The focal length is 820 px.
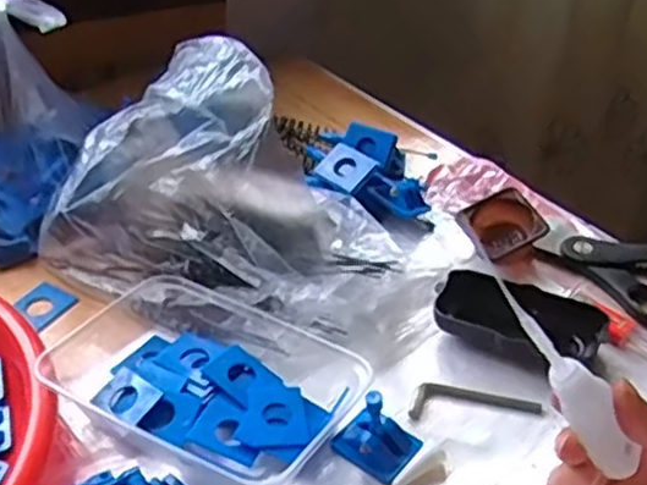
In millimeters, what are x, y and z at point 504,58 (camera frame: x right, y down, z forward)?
(275, -280, 1235)

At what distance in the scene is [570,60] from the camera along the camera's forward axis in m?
1.231

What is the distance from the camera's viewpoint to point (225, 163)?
52.1cm

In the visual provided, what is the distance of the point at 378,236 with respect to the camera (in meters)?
0.580

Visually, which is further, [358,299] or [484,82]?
[484,82]

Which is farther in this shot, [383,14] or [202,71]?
[383,14]

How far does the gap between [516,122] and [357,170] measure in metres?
0.725

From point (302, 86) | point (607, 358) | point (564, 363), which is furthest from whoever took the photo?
point (302, 86)

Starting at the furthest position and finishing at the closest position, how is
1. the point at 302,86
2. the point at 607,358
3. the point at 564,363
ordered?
the point at 302,86
the point at 607,358
the point at 564,363

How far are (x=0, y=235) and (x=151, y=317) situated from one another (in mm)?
137

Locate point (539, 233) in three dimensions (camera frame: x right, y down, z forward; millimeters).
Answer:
(159, -6, 593)

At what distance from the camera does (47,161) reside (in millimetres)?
596

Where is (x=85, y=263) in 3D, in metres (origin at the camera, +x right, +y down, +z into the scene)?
(-0.164, 0.015, 0.581)

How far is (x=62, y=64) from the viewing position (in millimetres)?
816

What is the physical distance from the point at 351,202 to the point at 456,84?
726 millimetres

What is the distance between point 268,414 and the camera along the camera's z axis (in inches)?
18.66

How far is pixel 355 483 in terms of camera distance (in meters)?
0.455

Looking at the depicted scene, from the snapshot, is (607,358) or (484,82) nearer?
(607,358)

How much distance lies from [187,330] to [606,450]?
286mm

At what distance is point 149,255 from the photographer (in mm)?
549

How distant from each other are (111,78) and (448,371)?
0.502 meters

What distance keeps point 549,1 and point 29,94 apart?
2.700 ft

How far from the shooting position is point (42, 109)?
23.82 inches
